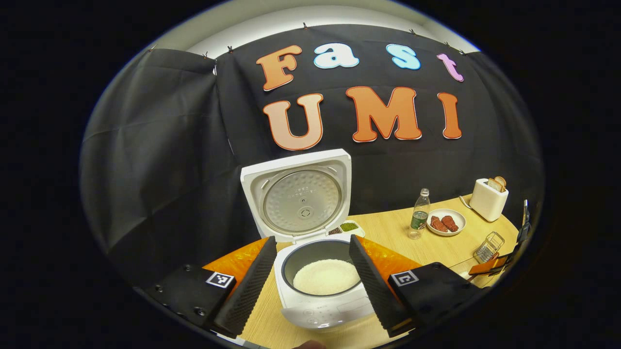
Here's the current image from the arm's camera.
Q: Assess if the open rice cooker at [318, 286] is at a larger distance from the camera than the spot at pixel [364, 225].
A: Nope
